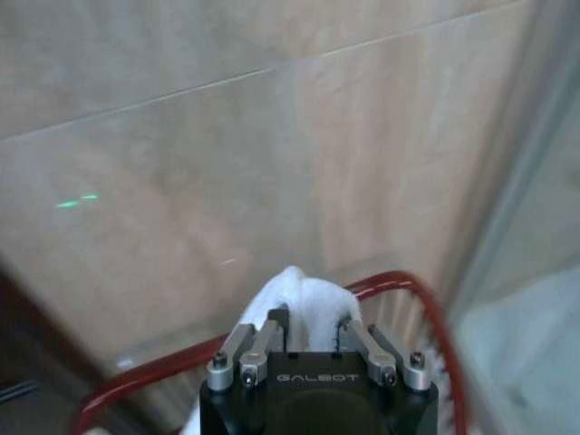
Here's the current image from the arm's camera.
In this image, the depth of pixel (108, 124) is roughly 23.2 cm.
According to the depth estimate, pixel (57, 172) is 23.8 cm from the camera.
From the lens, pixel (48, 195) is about 24.5 cm away.
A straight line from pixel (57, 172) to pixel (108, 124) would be 5.3 cm long.
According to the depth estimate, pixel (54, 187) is 24.3 cm from the camera.
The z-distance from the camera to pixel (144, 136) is 24.4 cm.
